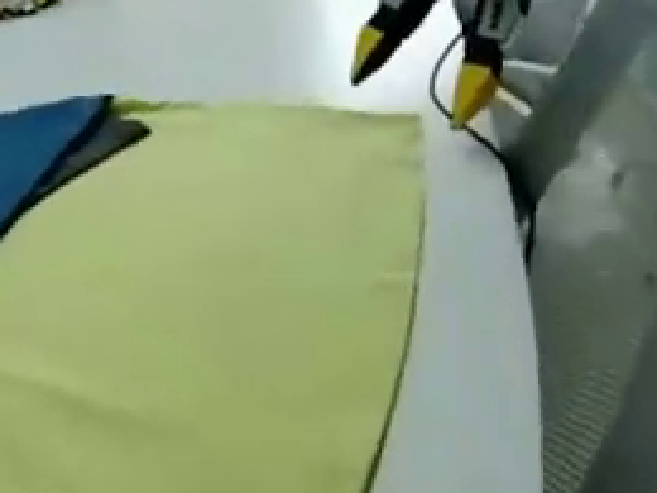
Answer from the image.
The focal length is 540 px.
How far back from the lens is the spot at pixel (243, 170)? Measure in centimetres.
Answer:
31.5 centimetres
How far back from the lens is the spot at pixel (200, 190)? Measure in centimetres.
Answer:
29.3 centimetres
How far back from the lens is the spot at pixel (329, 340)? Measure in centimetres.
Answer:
20.2 centimetres
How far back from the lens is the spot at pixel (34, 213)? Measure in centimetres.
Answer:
27.7 centimetres
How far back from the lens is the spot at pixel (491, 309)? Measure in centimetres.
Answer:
22.7 centimetres
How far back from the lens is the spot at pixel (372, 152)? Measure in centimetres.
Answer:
34.3 centimetres
